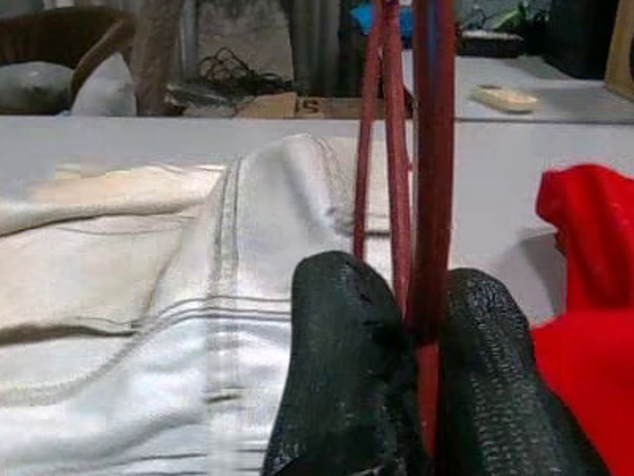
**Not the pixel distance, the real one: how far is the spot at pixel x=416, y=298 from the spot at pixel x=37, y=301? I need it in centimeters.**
About 29.5 centimetres

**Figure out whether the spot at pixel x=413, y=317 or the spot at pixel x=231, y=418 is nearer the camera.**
The spot at pixel x=413, y=317

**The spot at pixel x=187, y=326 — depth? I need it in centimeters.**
About 22.3 centimetres

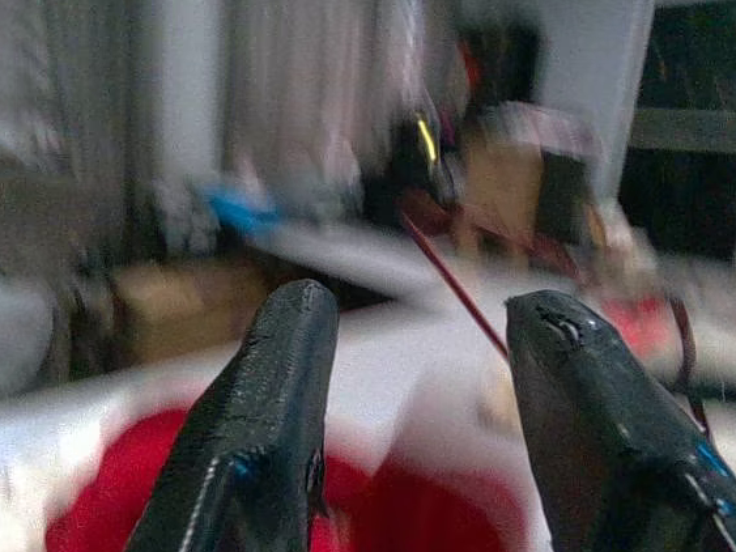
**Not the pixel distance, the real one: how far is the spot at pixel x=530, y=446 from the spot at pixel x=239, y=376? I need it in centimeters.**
About 5.0 centimetres

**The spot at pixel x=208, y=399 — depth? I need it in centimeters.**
About 6.6 centimetres

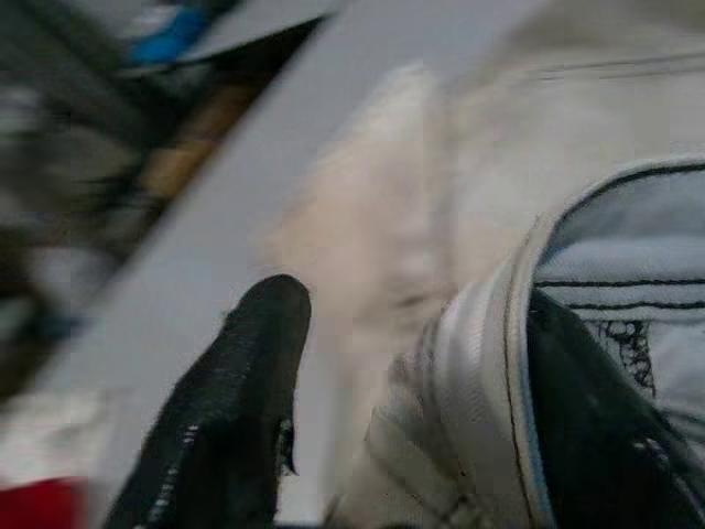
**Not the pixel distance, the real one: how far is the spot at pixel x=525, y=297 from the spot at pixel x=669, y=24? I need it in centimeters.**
About 24.3 centimetres

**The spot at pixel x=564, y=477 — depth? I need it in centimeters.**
About 6.6 centimetres

